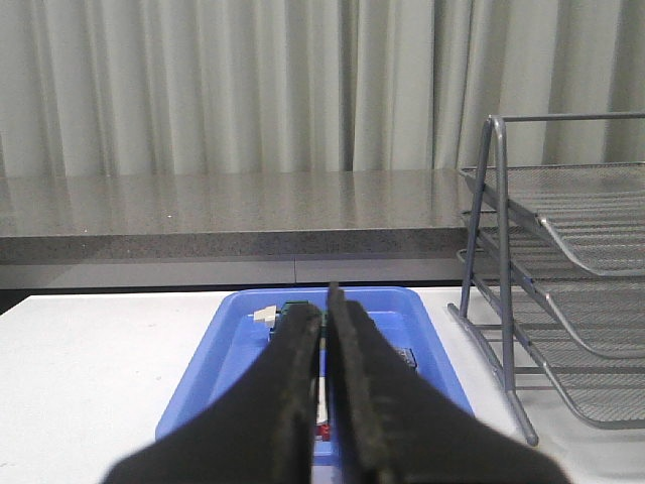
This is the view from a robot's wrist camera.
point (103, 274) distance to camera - 762 mm
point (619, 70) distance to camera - 1219 mm
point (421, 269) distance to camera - 756 mm
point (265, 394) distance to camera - 74 mm
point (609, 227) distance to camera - 516 mm
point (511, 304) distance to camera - 462 mm
